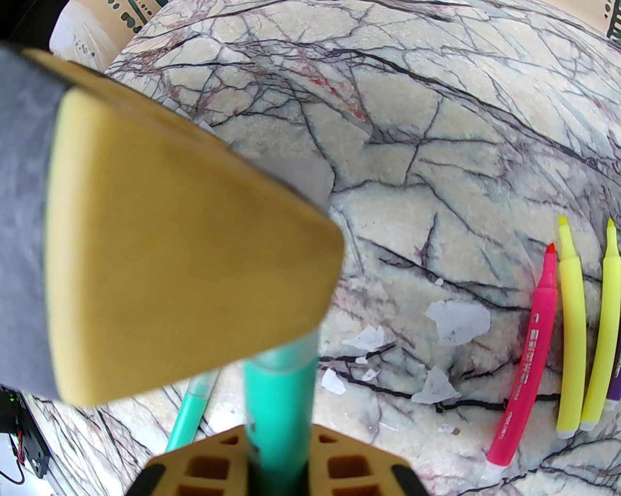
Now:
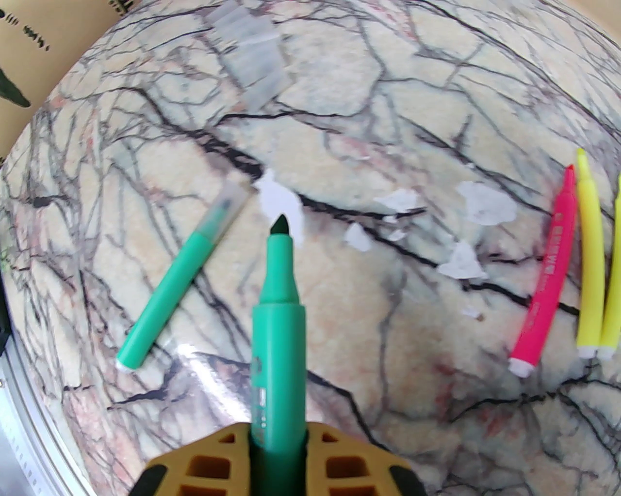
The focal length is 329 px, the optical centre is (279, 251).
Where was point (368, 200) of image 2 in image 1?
[338, 344]
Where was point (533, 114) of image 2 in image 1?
[507, 185]
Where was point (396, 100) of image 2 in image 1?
[353, 216]
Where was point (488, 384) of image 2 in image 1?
[468, 479]
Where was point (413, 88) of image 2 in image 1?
[370, 194]
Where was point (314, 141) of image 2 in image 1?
hidden
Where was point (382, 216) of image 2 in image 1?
[353, 358]
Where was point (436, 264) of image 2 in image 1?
[410, 395]
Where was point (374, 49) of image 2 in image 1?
[323, 146]
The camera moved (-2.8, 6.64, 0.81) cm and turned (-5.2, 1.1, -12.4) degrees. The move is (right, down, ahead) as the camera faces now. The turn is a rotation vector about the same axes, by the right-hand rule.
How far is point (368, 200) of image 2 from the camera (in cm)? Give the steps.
Same point in image 1: (338, 344)
Lens distortion: small
Without the rotation = (338, 344) rotated by (5.2, -1.1, 12.4) degrees = (313, 322)
Shift in y = 322 − 200 = 122 px
Pixels from centre = 322 − 251 = 71 px
Depth = (focal length × move down − pixels from centre × move ahead) ÷ shift = (329 × 6.64 − 71 × 0.81) ÷ 122 = (2184.56 − 57.51) ÷ 122 = 2127.05 ÷ 122 = 17.4 cm
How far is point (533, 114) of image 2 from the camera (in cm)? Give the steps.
Same point in image 1: (507, 185)
Lens distortion: too large to triangulate
Estimated depth ≈ 14.4 cm
